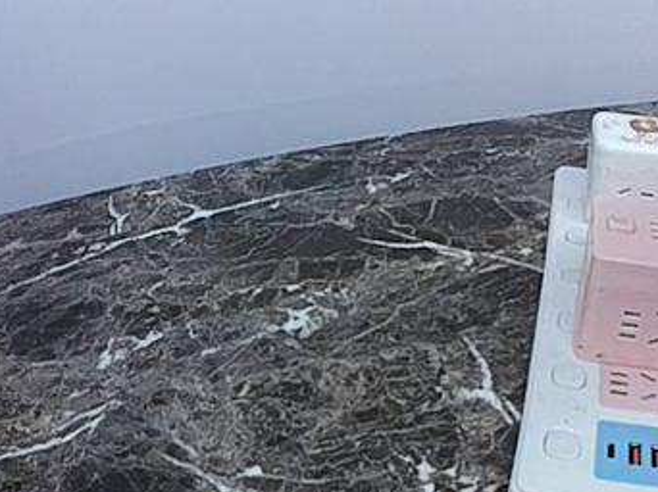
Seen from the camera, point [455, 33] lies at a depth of 61.0 cm.
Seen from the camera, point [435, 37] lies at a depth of 60.8 cm.
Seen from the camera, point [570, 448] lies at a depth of 24.8 cm.
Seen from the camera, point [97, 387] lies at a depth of 35.0 cm.
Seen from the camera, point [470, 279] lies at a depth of 40.7 cm.
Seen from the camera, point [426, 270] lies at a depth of 41.9 cm.
